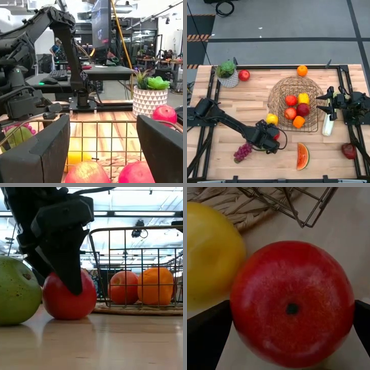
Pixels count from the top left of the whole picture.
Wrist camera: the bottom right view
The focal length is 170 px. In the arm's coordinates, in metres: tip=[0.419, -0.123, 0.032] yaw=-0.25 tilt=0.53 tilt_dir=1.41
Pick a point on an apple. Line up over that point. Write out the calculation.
Apple: at (291, 304)
Going straight down, the gripper lands at: (294, 308)
Error right in the image ≈ -0.003 m
Error up in the image ≈ 0.002 m
Image right, in the arm's axes = (cos(yaw), sin(yaw)) = (cos(-0.25), sin(-0.25)) = (0.969, -0.247)
Image up, in the arm's axes = (-sin(yaw), cos(yaw)) = (0.247, 0.969)
Move = error right × image right + error up × image up = -0.003 × (0.969, -0.247) + 0.002 × (0.247, 0.969) = (-0.002, 0.003) m
Target = tip + move = (0.419, -0.123) + (-0.002, 0.003) = (0.417, -0.120) m
Length of the move = √((-0.002)² + 0.003²) = 0.004 m
Lined up to begin with (within 0.02 m)? 0.004 < 0.02, so yes
